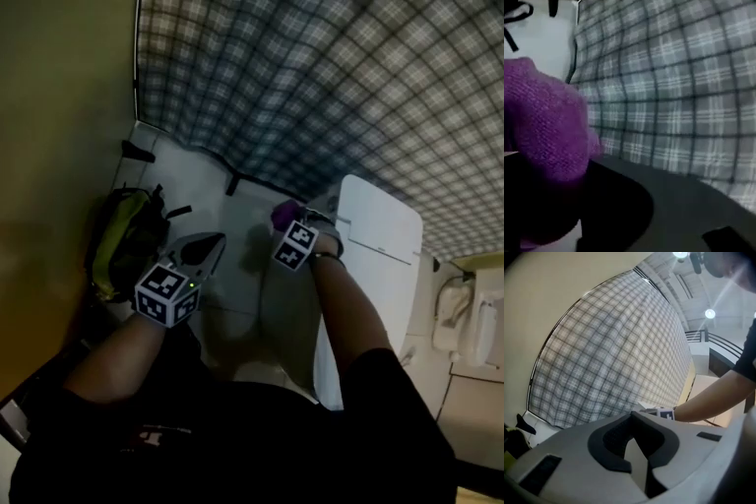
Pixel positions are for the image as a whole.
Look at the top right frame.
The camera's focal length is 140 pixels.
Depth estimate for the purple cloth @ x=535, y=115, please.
About 5.9 cm.
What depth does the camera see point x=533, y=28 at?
It's 36.4 cm away.
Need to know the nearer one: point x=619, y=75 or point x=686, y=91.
Point x=686, y=91 is closer.
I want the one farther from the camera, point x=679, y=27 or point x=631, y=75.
Point x=631, y=75.
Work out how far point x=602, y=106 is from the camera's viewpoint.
Looks like 45.0 cm.
